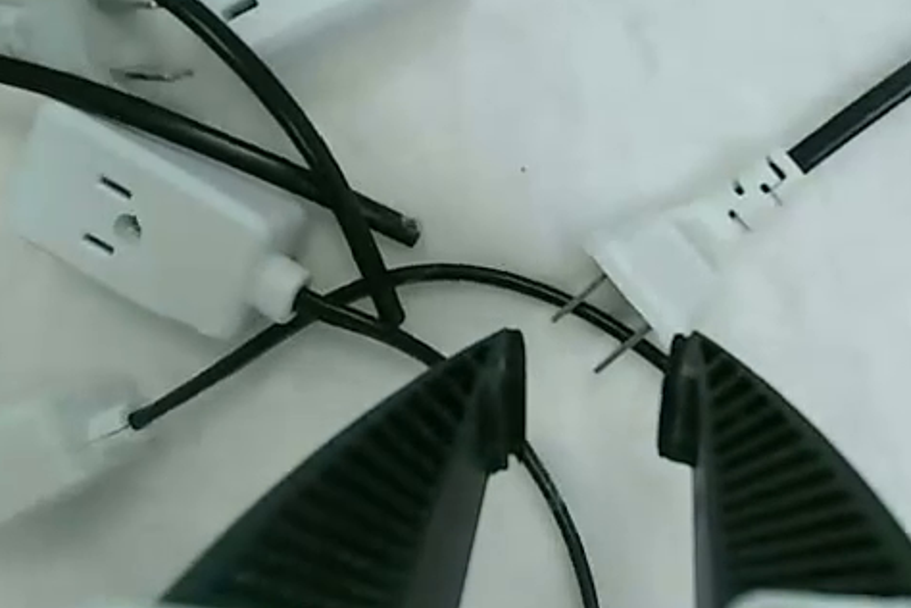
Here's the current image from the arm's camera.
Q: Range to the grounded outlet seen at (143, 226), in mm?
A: 165mm
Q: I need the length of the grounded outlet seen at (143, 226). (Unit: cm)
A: 4.8cm
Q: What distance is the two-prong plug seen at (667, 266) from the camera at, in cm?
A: 17.0cm
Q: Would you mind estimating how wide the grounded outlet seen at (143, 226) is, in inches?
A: 1.2in
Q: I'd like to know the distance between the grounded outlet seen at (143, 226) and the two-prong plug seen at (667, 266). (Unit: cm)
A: 10.1cm
